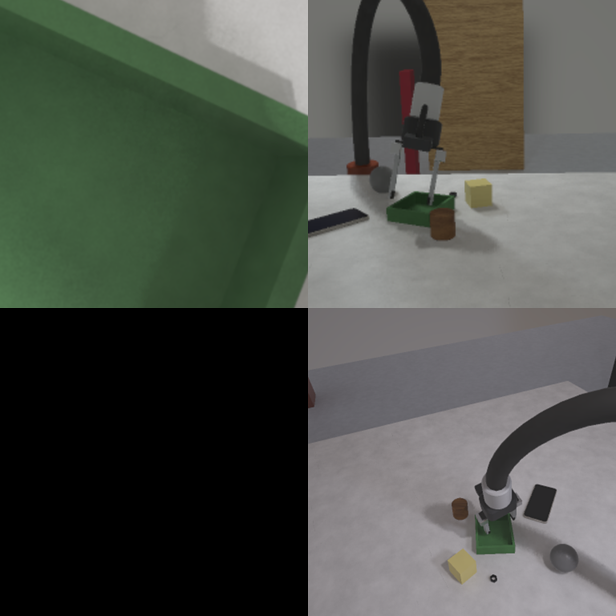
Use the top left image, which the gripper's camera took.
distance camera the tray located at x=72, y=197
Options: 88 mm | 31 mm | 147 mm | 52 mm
147 mm
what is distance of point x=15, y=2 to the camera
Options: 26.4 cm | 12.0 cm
12.0 cm
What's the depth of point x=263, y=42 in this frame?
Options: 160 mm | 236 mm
160 mm
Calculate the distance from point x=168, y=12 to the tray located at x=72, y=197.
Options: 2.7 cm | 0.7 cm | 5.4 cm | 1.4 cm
5.4 cm
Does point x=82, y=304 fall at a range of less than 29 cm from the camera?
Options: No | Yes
Yes
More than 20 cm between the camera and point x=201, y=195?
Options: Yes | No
No
